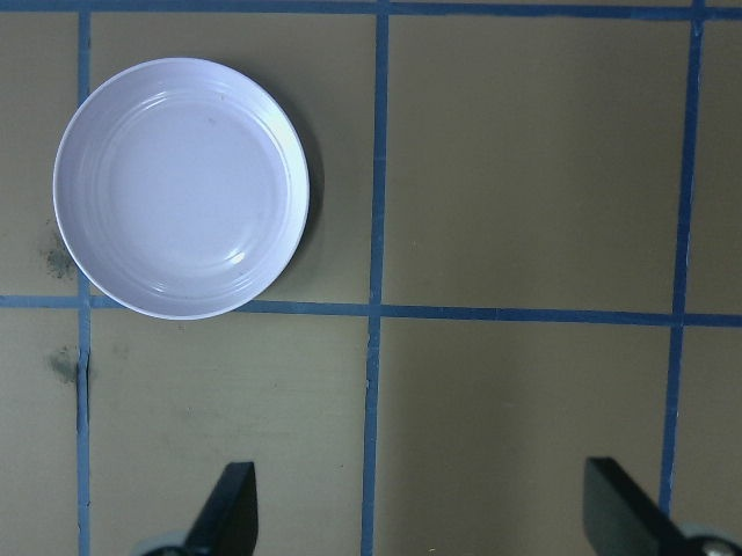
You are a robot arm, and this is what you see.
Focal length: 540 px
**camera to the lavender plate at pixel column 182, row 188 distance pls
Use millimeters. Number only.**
429

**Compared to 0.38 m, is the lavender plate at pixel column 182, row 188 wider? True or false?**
False

